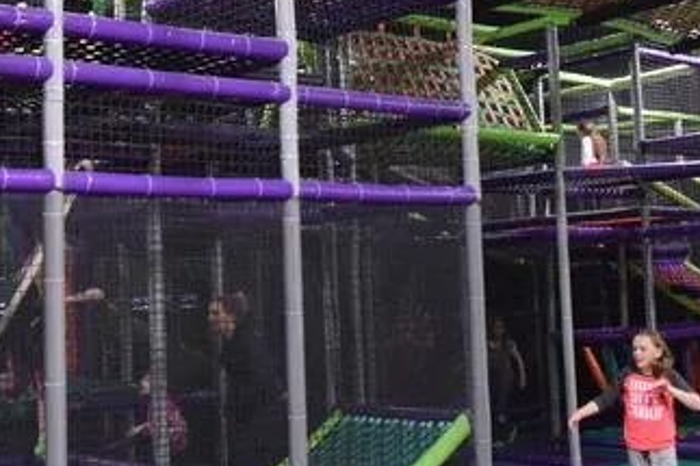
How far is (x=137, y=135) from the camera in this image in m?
5.96

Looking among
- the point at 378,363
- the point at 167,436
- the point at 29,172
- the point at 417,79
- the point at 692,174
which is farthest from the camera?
the point at 692,174

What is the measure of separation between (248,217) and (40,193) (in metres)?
1.07

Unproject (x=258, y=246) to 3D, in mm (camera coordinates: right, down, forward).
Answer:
(-418, 57, 5531)

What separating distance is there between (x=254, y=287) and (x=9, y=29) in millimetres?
1667

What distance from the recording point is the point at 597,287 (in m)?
14.6

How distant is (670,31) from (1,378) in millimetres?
6959

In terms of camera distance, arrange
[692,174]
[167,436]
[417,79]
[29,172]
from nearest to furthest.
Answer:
[29,172], [167,436], [417,79], [692,174]

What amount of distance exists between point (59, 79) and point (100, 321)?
123cm

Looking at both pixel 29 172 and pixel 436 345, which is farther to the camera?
pixel 436 345

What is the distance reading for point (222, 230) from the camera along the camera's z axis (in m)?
5.46

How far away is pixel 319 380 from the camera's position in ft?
22.8

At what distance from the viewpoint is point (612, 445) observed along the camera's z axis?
1281cm

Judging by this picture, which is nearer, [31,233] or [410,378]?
[31,233]

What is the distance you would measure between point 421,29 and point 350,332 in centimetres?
252

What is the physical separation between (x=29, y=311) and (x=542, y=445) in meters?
8.05

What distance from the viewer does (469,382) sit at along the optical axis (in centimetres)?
629

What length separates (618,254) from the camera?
13.0 meters

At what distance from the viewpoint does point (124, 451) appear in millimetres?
6379

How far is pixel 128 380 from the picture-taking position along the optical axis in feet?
18.7

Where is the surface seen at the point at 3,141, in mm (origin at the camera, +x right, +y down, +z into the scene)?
(-1616, -424, 5570)

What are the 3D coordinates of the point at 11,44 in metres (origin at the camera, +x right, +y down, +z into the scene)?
(-1.42, -0.79, 4.99)

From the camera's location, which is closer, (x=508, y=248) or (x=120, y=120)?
(x=120, y=120)
